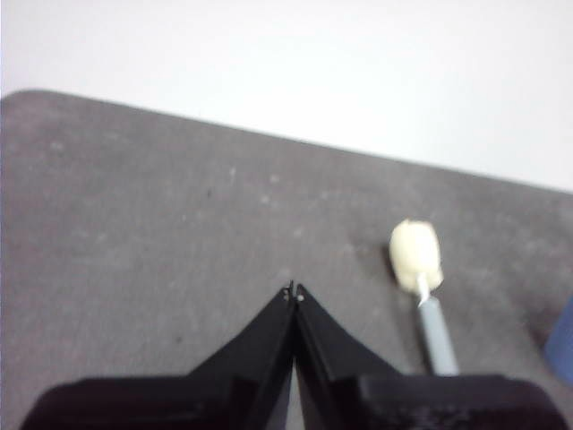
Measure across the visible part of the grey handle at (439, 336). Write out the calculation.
Actual size ≈ 2.2 cm
Edge pixels: (425, 340), (448, 334)
Apparent size = sqrt((448 - 425)^2 + (340 - 334)^2) = 24 px
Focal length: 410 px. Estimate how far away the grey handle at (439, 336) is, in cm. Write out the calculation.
Depth = focal length * actual size / apparent size = 410 * 2.2 / 24 = 37.6 cm
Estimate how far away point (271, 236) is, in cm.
48.9
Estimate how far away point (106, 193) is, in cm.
48.4
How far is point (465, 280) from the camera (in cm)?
50.5
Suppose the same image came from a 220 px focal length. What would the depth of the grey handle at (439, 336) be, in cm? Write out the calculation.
Depth = focal length * actual size / apparent size = 220 * 2.2 / 24 = 20.2 cm
